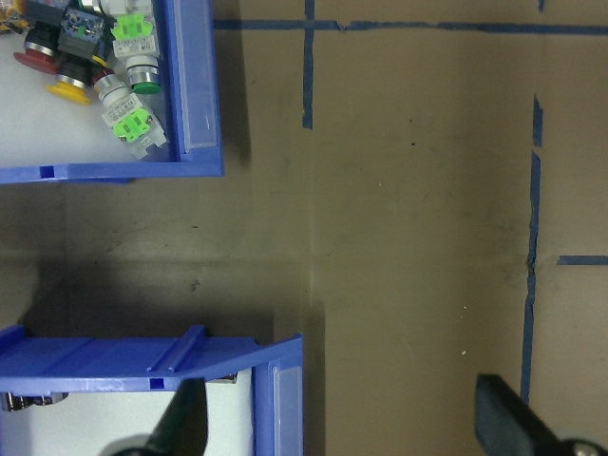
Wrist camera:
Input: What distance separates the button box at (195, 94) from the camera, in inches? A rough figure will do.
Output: 14 in.
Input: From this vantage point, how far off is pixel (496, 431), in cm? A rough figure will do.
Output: 13 cm.
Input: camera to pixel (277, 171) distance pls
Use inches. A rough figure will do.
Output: 18 in.
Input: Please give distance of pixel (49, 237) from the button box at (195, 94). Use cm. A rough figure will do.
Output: 23 cm.
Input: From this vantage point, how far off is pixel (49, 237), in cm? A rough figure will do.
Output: 45 cm.
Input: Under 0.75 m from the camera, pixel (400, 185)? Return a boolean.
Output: True
